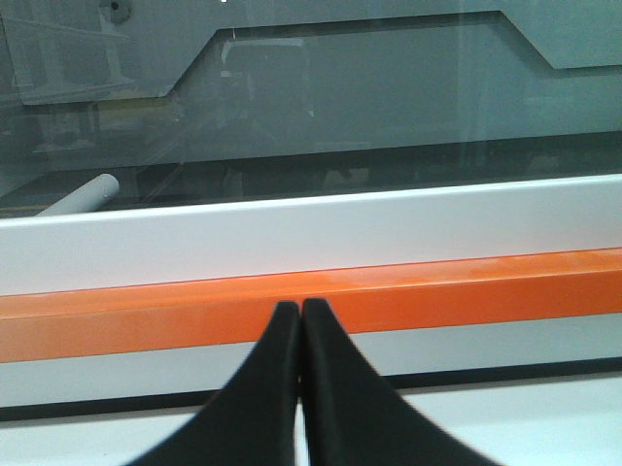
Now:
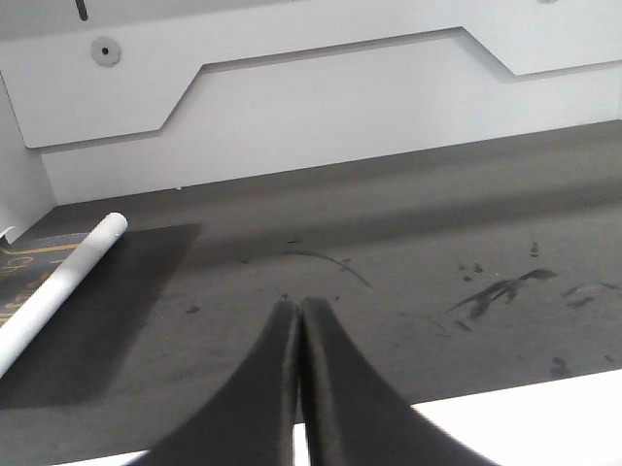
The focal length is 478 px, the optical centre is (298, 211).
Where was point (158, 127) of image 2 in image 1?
[165, 94]
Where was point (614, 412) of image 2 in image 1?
out of view
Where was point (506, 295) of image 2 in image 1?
hidden
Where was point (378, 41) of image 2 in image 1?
[407, 19]
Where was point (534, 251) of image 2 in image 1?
hidden
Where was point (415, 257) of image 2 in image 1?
hidden
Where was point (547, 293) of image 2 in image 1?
hidden
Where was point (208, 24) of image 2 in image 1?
out of view
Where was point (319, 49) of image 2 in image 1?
[343, 23]
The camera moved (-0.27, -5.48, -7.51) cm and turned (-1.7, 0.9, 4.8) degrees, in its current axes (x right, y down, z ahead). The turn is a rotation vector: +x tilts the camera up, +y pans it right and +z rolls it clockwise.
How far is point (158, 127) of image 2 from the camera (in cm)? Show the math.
Match in image 1: (165, 94)
Lens distortion: small
With the camera's turn undone = (165, 94) rotated by (1.7, -0.9, -4.8) degrees = (146, 90)
Shift in y = 90 - 127 = -37 px
Pixels from centre = 90 - 211 = -121 px
Depth = (focal length * move down - pixels from centre * move ahead) / shift = (478 * (-5.48) - (-121) * (-7.51)) / (-37) = (-2619.44 - 908.71) / (-37) = -3528.15 / (-37) = 95.4 cm
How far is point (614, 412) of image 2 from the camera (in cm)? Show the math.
Match in image 1: out of view, so can't triangulate
Depth by eye ≈ 31.0 cm
